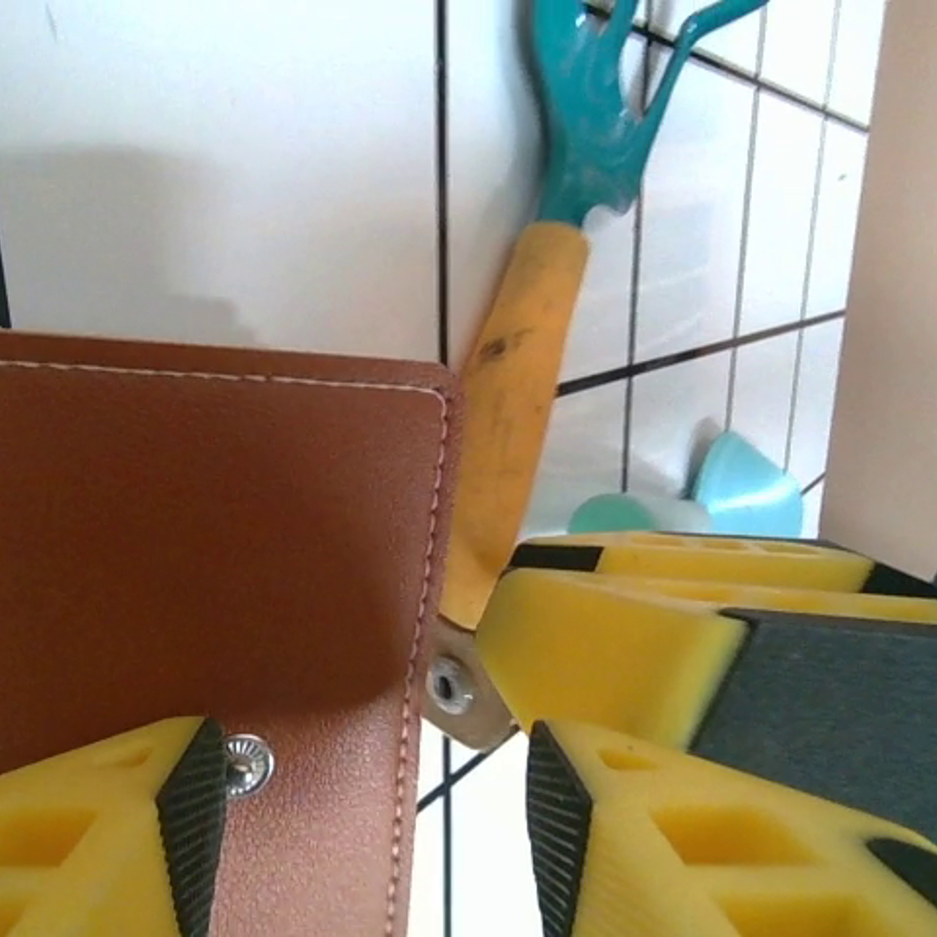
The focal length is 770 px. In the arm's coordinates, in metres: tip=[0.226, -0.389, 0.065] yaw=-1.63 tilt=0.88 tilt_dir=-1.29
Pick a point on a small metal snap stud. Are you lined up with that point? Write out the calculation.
Small metal snap stud: pixel (248, 760)
Where the gripper would land if it went straight down: (313, 723)
Gap right in the picture ≈ -0.006 m
Gap up in the picture ≈ -0.005 m
Picture right, in the arm's axes = (cos(yaw), sin(yaw)) = (cos(-1.63), sin(-1.63)) = (-0.059, -0.998)
Picture up, in the arm's axes = (-sin(yaw), cos(yaw)) = (0.998, -0.059)
Move = gap right · picture right + gap up · picture up = -0.006 · (-0.059, -0.998) + (-0.005) · (0.998, -0.059) = (-0.005, 0.006) m
New position = tip + move = (0.226, -0.389) + (-0.005, 0.006) = (0.221, -0.383) m
Distance to move = √((-0.005)² + 0.006²) = 0.008 m
Lined up (within 0.02 m)? 0.008 < 0.02, so yes
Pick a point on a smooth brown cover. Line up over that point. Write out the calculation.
Smooth brown cover: pixel (67, 541)
Where the gripper would land if it went straight down: (313, 723)
Gap right in the picture ≈ -0.023 m
Gap up in the picture ≈ 0.027 m
Picture right, in the arm's axes = (cos(yaw), sin(yaw)) = (cos(-1.63), sin(-1.63)) = (-0.059, -0.998)
Picture up, in the arm's axes = (-sin(yaw), cos(yaw)) = (0.998, -0.059)
Move = gap right · picture right + gap up · picture up = -0.023 · (-0.059, -0.998) + 0.027 · (0.998, -0.059) = (0.028, 0.021) m
New position = tip + move = (0.226, -0.389) + (0.028, 0.021) = (0.254, -0.368) m
Distance to move = √(0.028² + 0.021²) = 0.035 m
Lined up already (within 0.02 m)? 0.035 ≥ 0.02, so no
